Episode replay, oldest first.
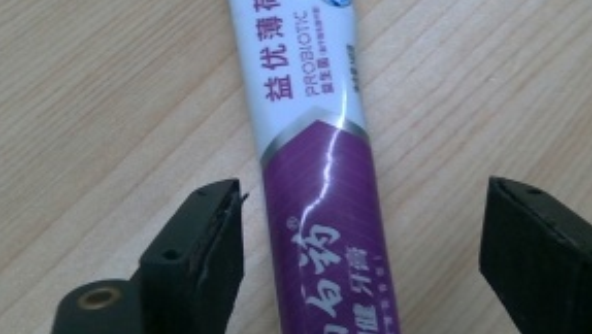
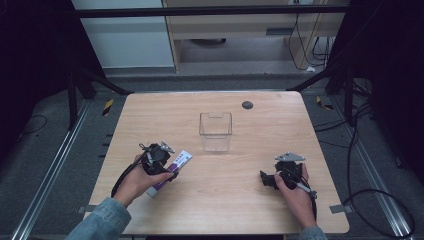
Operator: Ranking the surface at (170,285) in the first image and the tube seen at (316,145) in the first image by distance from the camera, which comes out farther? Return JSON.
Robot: {"answer": "tube seen at (316,145) in the first image"}
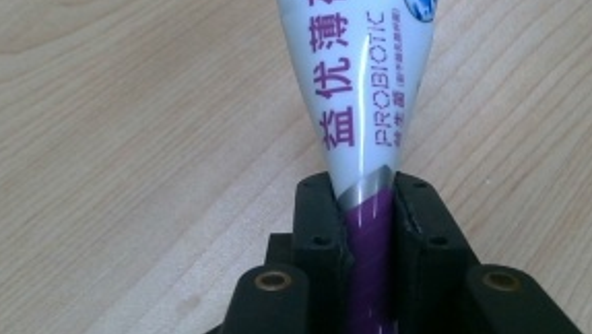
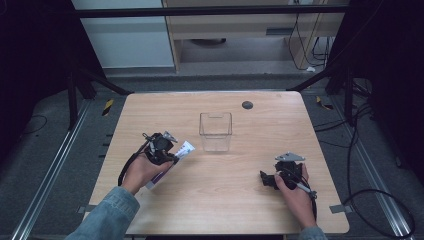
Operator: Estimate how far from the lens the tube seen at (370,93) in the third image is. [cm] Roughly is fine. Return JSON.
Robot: {"answer_cm": 9}
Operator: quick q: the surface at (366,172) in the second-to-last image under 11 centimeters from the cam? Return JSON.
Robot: {"answer": true}
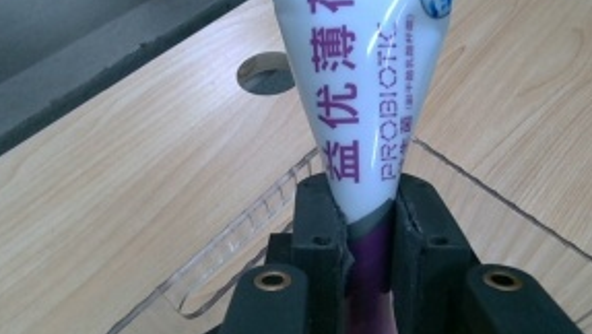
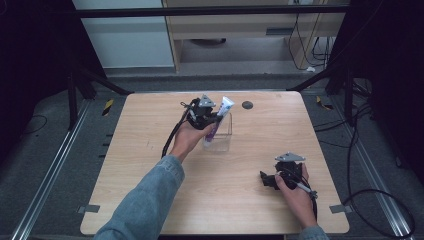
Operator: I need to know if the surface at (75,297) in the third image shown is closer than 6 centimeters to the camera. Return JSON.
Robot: {"answer": false}
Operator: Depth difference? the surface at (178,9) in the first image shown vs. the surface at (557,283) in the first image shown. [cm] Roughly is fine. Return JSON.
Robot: {"answer_cm": 9}
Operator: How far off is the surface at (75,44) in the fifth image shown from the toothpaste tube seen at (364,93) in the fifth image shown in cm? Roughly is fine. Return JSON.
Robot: {"answer_cm": 154}
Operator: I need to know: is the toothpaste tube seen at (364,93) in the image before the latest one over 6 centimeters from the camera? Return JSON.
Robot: {"answer": true}
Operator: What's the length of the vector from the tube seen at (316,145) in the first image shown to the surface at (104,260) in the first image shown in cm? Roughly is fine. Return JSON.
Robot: {"answer_cm": 8}
